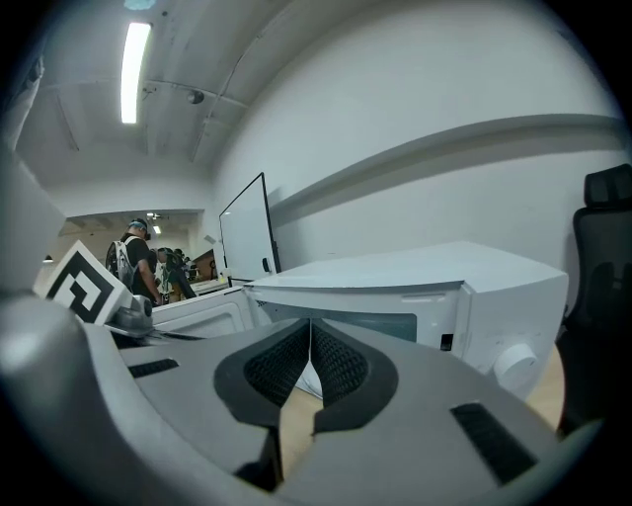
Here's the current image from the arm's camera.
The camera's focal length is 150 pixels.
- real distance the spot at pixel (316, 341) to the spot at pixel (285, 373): 29 mm
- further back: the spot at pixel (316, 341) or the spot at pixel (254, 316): the spot at pixel (254, 316)
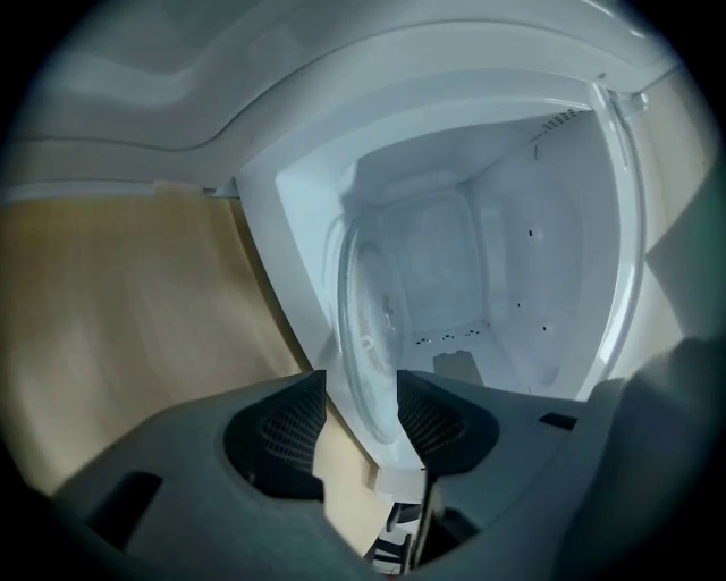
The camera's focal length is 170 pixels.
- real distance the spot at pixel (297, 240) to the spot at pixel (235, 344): 69 mm
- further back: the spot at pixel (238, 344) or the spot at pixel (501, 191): the spot at pixel (501, 191)
